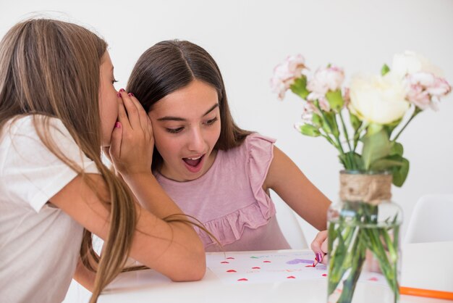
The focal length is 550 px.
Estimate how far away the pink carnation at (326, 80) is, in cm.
64.8
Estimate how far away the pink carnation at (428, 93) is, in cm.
63.5
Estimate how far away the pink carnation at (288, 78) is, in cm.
68.6
